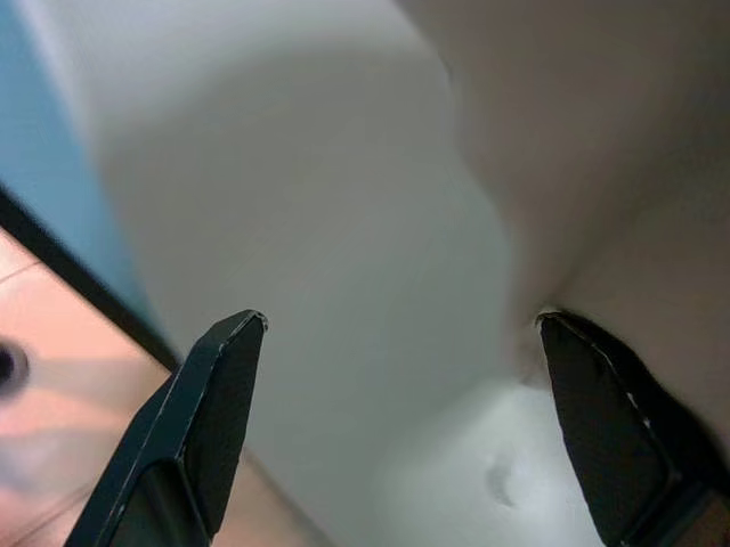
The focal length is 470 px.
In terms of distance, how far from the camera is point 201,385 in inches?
2.94

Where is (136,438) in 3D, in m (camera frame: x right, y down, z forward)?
(-0.034, 0.024, 0.067)

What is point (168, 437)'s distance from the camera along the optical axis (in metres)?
0.067

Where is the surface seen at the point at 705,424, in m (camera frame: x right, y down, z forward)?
(0.051, 0.023, 0.070)

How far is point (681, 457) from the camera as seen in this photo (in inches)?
2.56

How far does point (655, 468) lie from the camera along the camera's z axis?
67 millimetres

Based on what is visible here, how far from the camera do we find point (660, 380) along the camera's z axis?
8.1 cm

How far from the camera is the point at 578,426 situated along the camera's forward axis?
0.090 m

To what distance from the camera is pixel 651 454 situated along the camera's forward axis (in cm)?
6.8

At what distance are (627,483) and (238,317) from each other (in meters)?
0.078

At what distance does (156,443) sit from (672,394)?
0.082 meters

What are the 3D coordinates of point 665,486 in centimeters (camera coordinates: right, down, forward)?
(4.2, 3.0, 6.5)

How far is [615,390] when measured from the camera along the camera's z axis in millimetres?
77

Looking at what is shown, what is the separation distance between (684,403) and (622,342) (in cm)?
1.5

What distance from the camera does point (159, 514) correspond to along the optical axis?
65mm
